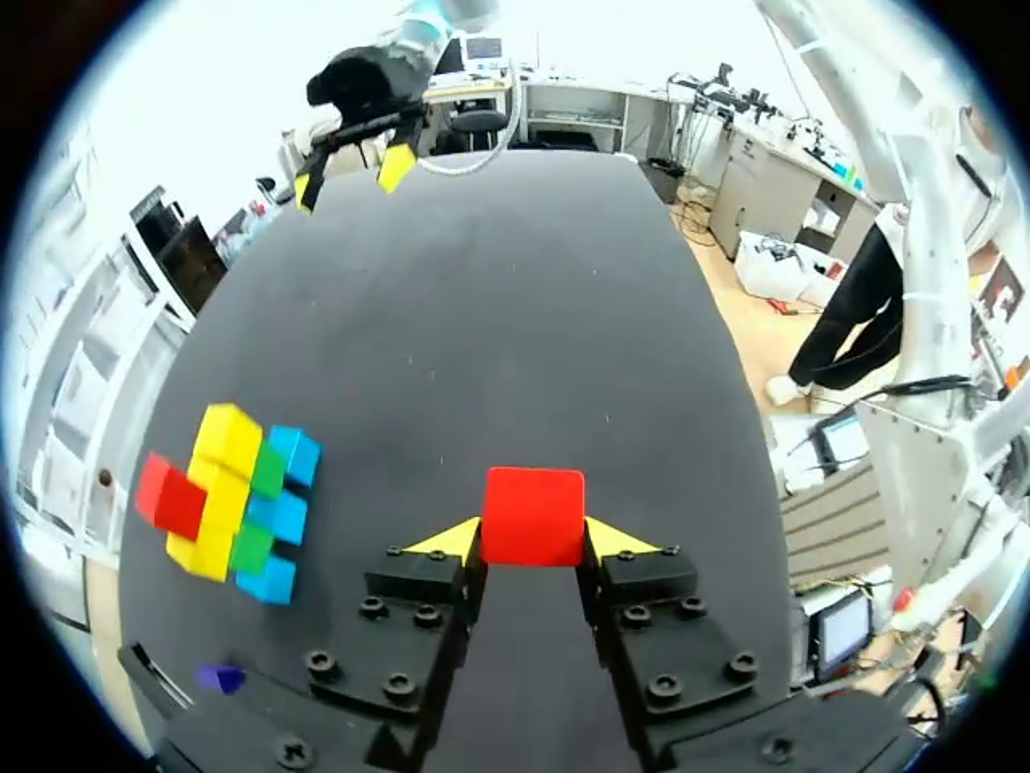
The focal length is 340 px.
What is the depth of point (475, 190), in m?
0.413
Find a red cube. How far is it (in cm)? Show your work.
Position in the image: (535, 508)
Opposite edges: (481, 515), (583, 519)
Size in pixels = √((583 - 481)² + (519 - 515)²) = 102 px
True size ≈ 3.0 cm
Depth = focal length · true size / size in pixels = 340 · 3.0 / 102 = 10.0 cm
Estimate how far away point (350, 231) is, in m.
0.376
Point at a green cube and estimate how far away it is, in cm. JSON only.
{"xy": [269, 471], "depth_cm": 15.6}
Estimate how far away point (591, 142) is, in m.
2.037
